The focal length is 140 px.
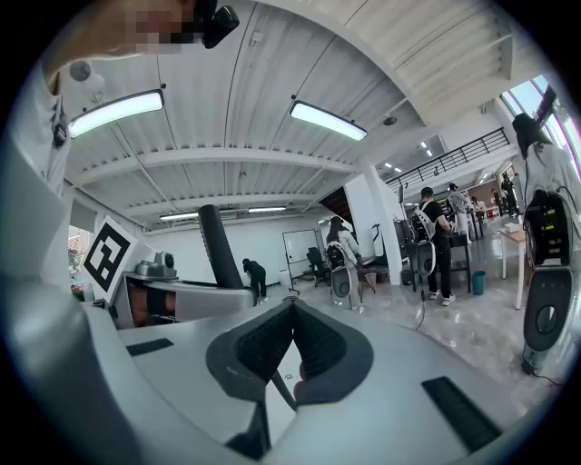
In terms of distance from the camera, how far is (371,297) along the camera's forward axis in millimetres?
2229

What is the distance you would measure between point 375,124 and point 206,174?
3.098 metres

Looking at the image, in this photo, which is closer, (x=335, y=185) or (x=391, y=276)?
(x=391, y=276)

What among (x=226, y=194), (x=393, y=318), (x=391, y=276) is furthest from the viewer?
(x=226, y=194)

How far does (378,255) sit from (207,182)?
14.332 ft

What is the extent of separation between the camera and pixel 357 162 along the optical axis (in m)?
2.894

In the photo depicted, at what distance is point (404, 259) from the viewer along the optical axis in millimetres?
2605

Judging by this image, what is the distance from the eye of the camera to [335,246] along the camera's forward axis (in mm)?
2043

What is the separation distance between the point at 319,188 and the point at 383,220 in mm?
2238

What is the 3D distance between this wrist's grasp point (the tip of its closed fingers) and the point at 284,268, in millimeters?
5043

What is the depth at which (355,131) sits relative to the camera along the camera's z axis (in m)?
1.504

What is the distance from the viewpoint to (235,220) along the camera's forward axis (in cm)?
436.9

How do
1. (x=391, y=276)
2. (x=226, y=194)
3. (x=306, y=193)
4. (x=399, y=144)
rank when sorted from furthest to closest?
(x=306, y=193)
(x=226, y=194)
(x=391, y=276)
(x=399, y=144)

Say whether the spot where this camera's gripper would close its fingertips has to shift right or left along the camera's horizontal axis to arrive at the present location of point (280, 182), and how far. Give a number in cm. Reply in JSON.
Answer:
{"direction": "left", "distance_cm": 32.9}

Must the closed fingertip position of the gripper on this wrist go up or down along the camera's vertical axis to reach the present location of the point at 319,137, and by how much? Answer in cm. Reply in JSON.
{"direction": "up", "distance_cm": 166.7}

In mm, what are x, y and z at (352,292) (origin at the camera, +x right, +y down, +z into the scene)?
(958, 942, 2027)

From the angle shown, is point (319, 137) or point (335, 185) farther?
point (335, 185)

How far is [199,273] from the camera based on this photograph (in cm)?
391.0

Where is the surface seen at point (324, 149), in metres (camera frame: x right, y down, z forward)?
(0.584, -1.614, 2.310)

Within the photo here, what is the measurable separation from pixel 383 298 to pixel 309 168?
3.023m

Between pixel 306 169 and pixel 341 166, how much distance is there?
2.643ft

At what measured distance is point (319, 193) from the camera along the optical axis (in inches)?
165.77

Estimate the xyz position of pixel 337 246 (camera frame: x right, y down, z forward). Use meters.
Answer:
(0.661, 0.178, 2.016)

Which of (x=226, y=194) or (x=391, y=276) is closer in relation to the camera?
(x=391, y=276)

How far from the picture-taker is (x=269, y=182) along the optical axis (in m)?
3.176

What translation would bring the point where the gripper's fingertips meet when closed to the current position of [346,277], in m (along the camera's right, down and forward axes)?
(0.801, 0.589, 1.835)

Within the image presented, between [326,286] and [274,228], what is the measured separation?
9.183 feet
